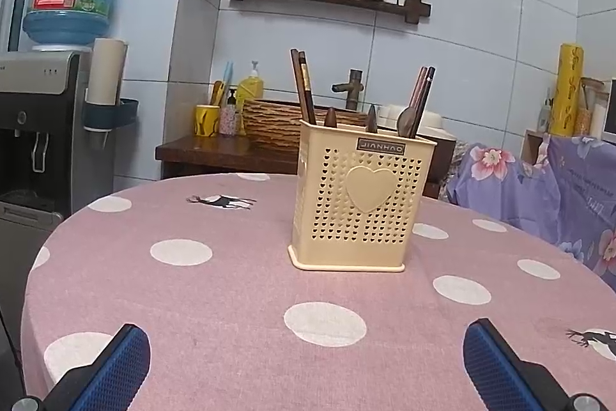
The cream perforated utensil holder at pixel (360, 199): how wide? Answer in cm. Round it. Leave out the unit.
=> 14
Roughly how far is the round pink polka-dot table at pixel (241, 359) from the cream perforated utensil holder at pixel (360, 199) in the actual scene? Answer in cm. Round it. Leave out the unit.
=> 21
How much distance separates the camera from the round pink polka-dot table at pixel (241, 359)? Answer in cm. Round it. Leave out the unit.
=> 27
